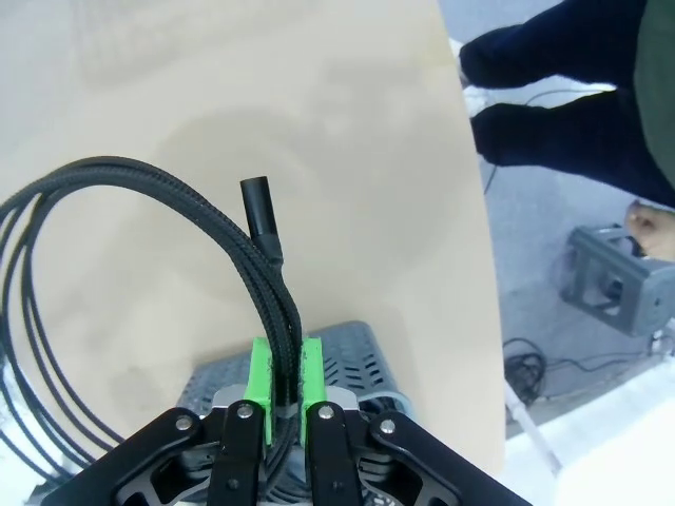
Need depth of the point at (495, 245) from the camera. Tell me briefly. About 128.0 cm.
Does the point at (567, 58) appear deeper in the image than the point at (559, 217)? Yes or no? No.
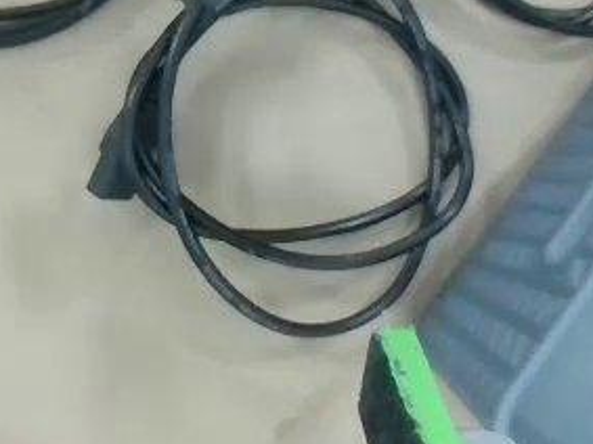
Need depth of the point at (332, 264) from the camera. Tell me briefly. About 32.1 cm.
